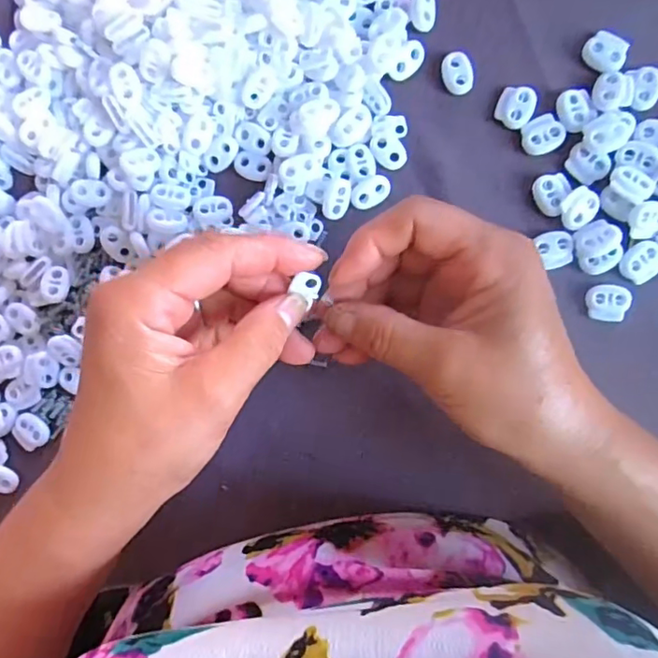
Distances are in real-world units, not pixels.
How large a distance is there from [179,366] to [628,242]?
24.2 centimetres

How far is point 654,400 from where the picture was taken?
31.1 centimetres

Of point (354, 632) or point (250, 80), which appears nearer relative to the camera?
point (354, 632)

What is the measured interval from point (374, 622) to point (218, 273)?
134 millimetres

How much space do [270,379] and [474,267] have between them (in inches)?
5.67

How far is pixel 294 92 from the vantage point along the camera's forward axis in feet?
1.045

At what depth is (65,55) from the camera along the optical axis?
32.1cm

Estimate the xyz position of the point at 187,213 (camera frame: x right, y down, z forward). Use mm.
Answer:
(-81, -66, 321)

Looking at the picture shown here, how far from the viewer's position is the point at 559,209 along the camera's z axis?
30.7cm

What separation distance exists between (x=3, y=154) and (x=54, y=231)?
0.060 meters

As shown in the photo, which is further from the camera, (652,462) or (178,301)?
(652,462)

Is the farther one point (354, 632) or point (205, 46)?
point (205, 46)

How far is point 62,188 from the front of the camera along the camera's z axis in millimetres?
323

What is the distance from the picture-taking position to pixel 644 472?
8.81 inches

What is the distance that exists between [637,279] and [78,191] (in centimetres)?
31.3

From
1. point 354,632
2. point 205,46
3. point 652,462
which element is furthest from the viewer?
point 205,46

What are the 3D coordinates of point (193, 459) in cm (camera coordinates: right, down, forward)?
(-5.2, 5.0, 21.0)

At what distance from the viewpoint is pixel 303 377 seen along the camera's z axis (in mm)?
314

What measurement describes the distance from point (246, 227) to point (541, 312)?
0.171m

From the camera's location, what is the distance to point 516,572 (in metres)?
0.260

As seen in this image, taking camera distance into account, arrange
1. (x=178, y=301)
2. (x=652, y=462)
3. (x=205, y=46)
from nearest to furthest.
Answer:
(x=178, y=301) < (x=652, y=462) < (x=205, y=46)

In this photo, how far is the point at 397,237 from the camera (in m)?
0.223

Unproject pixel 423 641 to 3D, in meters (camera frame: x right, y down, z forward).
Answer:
(0.030, 0.100, 0.174)
